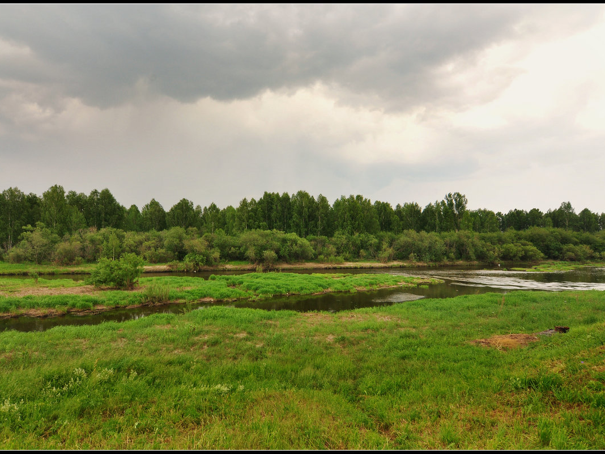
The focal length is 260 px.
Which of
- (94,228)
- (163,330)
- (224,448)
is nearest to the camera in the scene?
(224,448)

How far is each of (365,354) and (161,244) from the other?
59595mm

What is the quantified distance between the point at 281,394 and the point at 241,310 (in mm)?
12518

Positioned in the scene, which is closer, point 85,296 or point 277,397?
point 277,397

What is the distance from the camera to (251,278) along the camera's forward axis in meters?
33.8

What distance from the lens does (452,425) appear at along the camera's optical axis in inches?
211

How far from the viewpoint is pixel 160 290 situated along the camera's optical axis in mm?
22948

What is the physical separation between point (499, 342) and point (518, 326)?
4.04 m

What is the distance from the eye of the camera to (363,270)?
59609 millimetres

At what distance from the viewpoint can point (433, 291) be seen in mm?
32508

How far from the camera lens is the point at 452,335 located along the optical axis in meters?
12.8

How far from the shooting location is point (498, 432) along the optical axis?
505 cm

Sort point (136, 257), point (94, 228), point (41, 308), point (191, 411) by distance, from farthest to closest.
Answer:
point (94, 228) > point (136, 257) > point (41, 308) > point (191, 411)

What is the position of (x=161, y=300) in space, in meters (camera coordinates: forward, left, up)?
(22.76, 12.57, -6.53)

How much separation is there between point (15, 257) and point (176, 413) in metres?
64.4

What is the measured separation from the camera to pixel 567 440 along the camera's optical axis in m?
4.75

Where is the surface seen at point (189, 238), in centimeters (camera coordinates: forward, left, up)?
(6021, 2652, -279)

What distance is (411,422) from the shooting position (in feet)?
19.1

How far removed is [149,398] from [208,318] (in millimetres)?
10013

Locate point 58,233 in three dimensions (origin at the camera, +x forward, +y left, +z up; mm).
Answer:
(60777, 58441, -1769)

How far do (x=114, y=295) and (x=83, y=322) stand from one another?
18.1ft

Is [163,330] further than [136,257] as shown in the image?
No

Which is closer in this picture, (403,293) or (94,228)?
(403,293)
